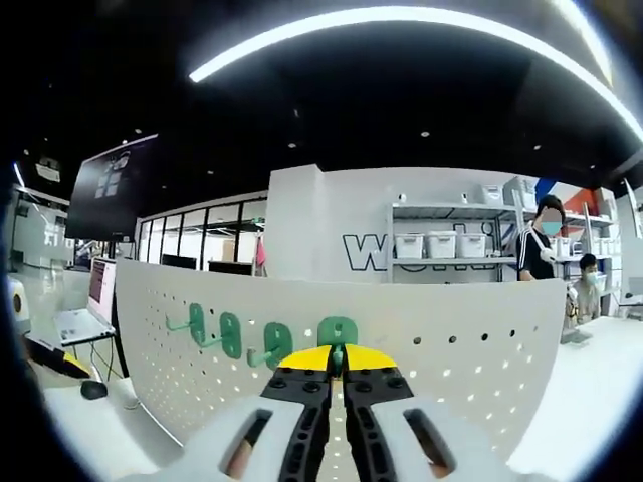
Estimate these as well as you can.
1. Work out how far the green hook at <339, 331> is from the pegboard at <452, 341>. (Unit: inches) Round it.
3 inches
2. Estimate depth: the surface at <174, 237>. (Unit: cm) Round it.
446 centimeters
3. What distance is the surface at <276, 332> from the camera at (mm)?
154 millimeters
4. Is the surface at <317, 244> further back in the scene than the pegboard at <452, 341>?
yes
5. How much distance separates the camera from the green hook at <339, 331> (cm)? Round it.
13 centimeters
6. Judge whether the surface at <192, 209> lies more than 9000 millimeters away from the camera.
no
